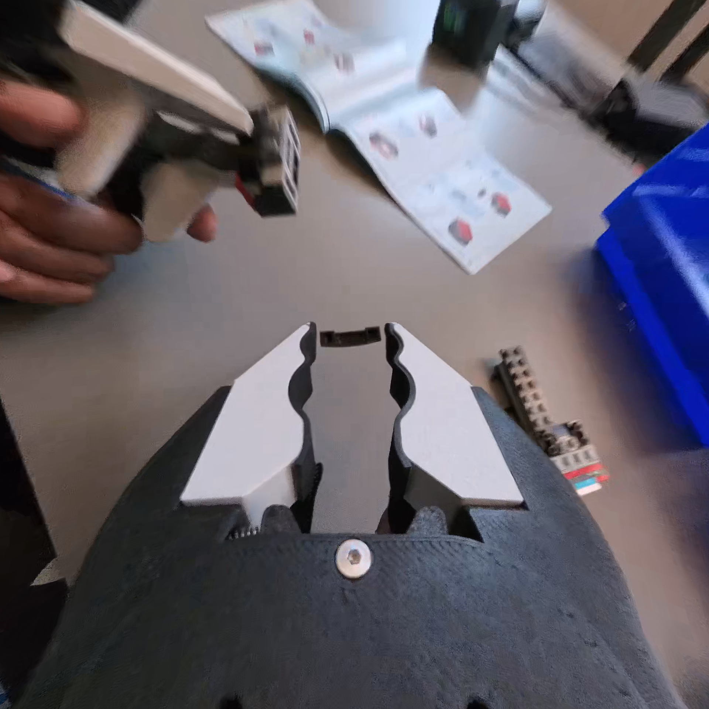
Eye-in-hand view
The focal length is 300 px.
For the spot at <276, 615> versus the spot at <334, 105>, the deeper object is the spot at <334, 105>.
Of the pair the spot at <574, 239> and the spot at <300, 708>, the one farther out is the spot at <574, 239>.
Of the spot at <100, 438> and the spot at <442, 672>, the one farther from the camera is the spot at <100, 438>.
Measured from the camera, the spot at <564, 444> is 177 mm away.
